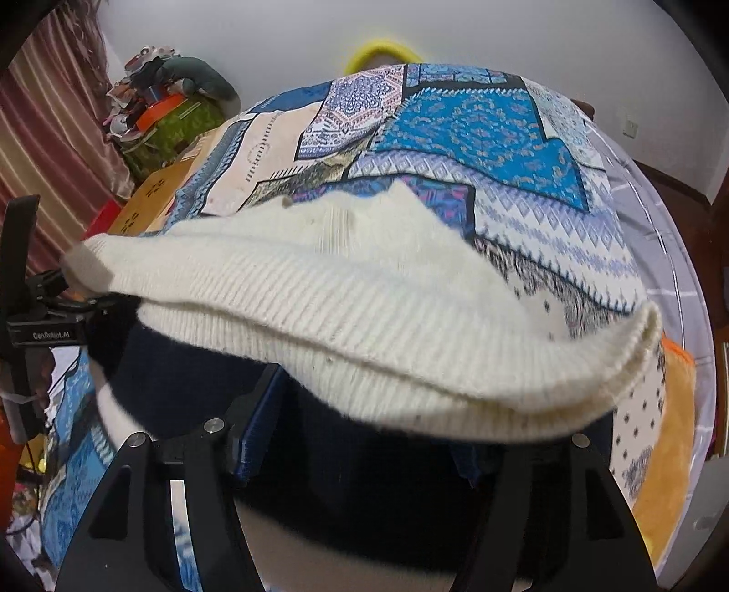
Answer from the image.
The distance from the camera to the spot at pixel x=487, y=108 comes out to 325 mm.
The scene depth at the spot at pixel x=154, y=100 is 889 mm.
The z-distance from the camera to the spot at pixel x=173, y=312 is 140 mm.
